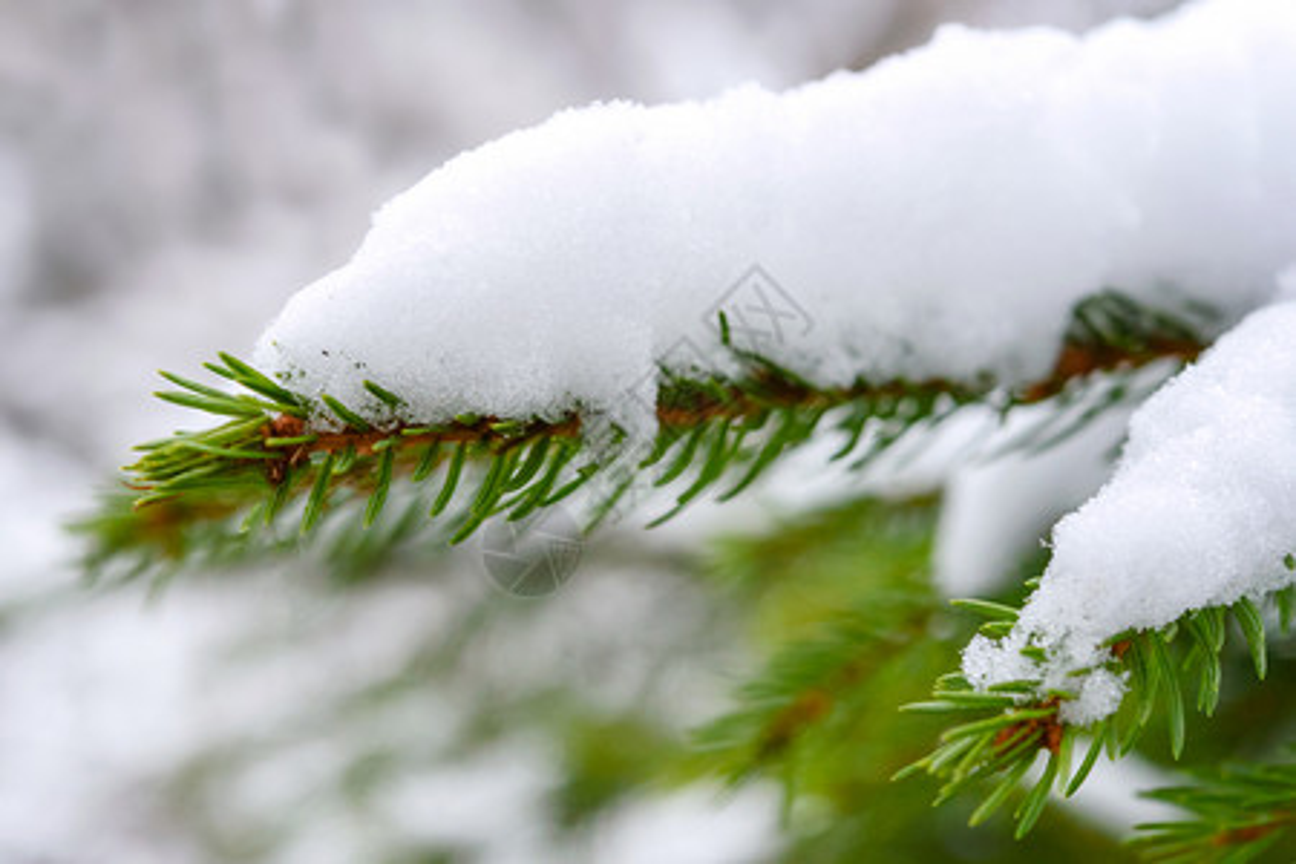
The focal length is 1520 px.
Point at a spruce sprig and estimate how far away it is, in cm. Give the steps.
Position in the image: (554, 450)
Opposite edges: (79, 528), (1193, 355)
Apparent size = sqrt((1193 - 79)^2 + (528 - 355)^2) = 1127 px
Real size ≈ 20.0 cm
Distance from the camera = focal length * real size / apparent size = 1520 * 20.0 / 1127 = 27.0 cm
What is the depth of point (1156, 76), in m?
0.294
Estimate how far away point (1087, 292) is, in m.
0.294
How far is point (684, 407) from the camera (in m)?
0.275
